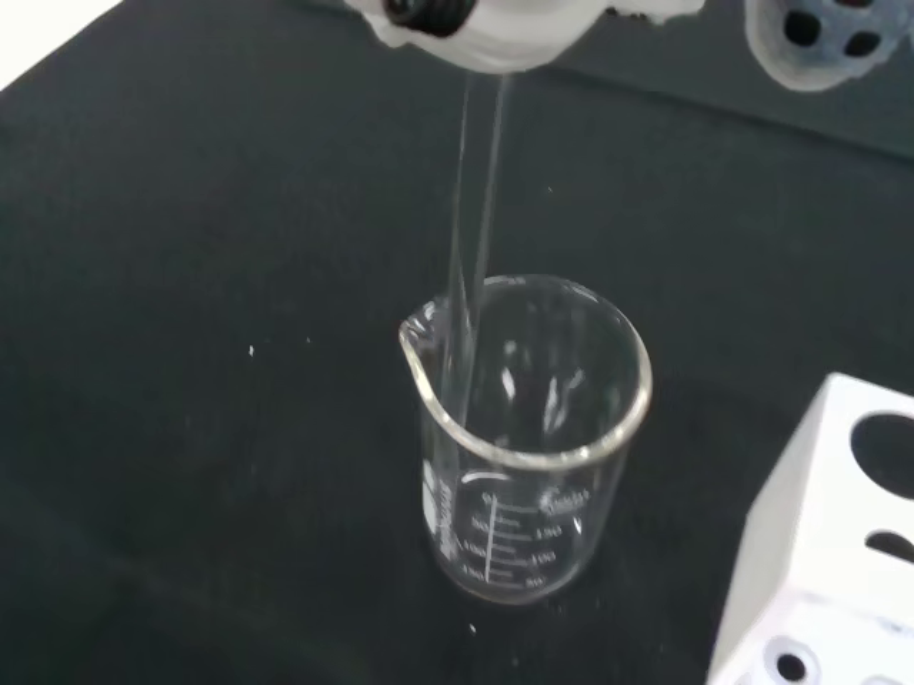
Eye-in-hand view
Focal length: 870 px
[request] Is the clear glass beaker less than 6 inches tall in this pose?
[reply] yep
